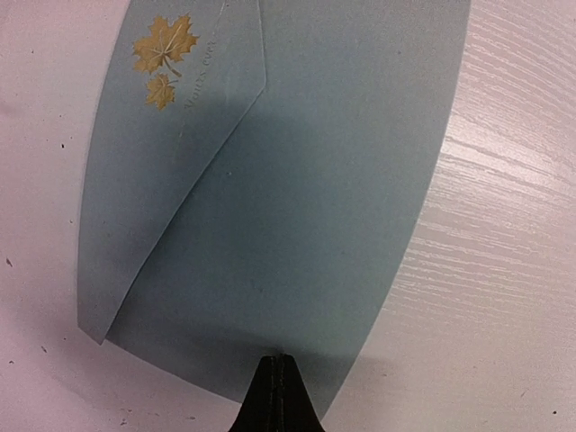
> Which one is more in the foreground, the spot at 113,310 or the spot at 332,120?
The spot at 332,120.
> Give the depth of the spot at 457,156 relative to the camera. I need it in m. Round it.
0.07 m.
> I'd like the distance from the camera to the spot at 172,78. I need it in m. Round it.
0.09 m.
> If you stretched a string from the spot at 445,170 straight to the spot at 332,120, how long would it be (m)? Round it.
0.03 m.
